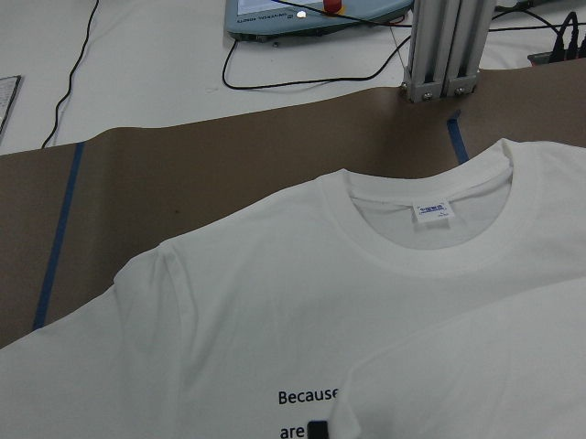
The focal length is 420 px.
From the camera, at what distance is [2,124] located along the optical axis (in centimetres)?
67.8

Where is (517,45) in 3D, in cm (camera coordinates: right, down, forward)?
(32.0, -24.8, 60.4)

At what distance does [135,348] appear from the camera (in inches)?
13.62

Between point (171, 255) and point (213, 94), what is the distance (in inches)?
13.49

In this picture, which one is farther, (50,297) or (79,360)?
(50,297)

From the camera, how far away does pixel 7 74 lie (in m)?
0.750

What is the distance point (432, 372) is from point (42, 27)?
91.0cm

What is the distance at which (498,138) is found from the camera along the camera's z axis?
0.401m

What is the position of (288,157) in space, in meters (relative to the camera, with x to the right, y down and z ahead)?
(-0.005, -0.061, 0.426)

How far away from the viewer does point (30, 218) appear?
0.434 meters

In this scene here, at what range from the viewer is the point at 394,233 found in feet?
1.201

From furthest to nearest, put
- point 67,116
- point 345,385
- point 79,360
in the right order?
point 67,116 > point 79,360 > point 345,385

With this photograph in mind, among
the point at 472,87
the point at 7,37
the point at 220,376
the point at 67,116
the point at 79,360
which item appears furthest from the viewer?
the point at 7,37

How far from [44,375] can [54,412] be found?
0.108 feet

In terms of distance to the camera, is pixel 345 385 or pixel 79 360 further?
pixel 79 360

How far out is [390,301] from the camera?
336 mm

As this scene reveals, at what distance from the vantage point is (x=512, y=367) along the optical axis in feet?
0.979

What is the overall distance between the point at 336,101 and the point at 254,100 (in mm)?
207

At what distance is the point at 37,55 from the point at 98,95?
0.199 meters

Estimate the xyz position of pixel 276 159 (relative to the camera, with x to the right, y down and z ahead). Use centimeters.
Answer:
(-1.8, -5.9, 42.7)

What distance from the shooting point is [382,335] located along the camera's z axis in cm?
32.3

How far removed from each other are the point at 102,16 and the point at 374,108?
24.86 inches

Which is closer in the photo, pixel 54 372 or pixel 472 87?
pixel 54 372
